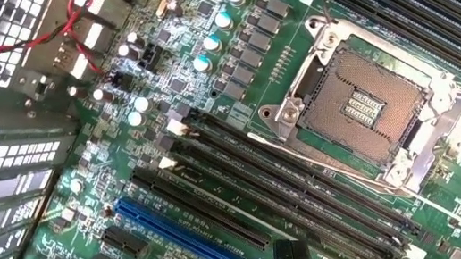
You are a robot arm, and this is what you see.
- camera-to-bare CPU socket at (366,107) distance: 19.9cm
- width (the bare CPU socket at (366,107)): 5.8cm
